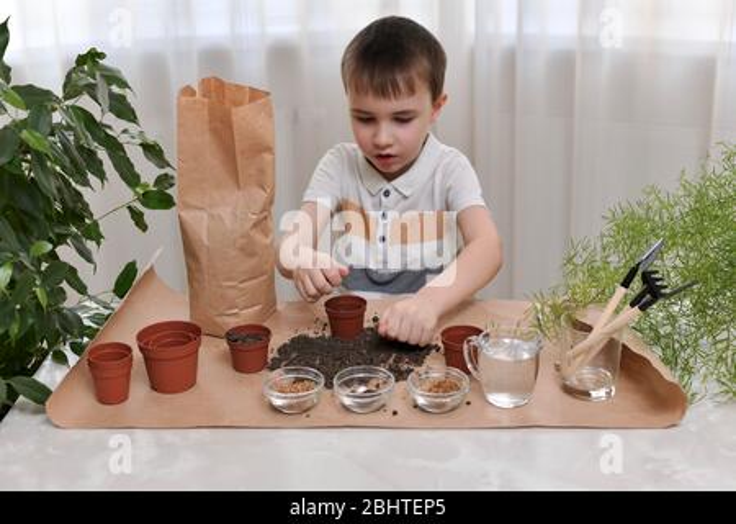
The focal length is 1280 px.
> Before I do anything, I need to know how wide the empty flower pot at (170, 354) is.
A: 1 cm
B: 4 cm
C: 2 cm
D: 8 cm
D
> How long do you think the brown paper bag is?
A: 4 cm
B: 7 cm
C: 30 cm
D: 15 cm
C
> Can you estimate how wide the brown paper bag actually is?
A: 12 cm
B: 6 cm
A
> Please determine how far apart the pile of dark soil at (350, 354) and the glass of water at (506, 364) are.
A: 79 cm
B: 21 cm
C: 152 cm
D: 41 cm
B
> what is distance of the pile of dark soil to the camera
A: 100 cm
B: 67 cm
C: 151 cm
C
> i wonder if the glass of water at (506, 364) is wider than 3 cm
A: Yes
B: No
A
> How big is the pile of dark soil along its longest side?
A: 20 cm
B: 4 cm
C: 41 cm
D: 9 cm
A
